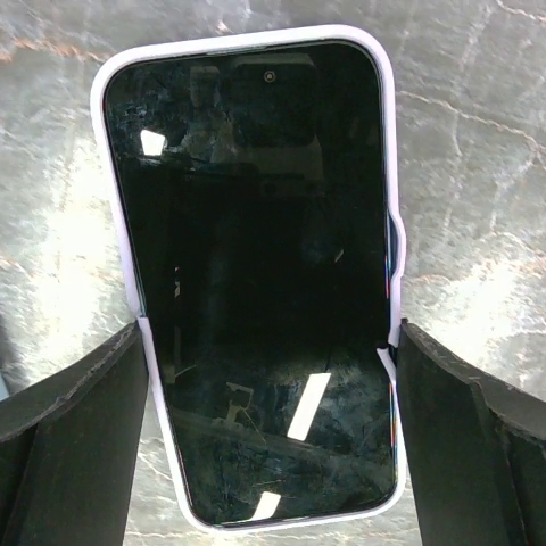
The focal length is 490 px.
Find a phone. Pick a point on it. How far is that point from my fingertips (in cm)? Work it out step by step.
Where the fingertips would meet: at (275, 336), depth ≈ 14.9 cm
Phone: at (243, 120), depth ≈ 12.9 cm
Ahead = object depth − fingertip depth = 12.9 − 14.9 = -2.0 cm
Right of the fingertips ≈ -0.8 cm
Down from the fingertips ≈ -5.9 cm
Distance = √(ahead² + right² + down²) = √((-2.0)² + (-0.8)² + (-5.9)²) = 6.3 cm
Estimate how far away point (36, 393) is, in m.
0.092
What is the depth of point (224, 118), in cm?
12.8
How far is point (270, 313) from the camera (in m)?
0.146
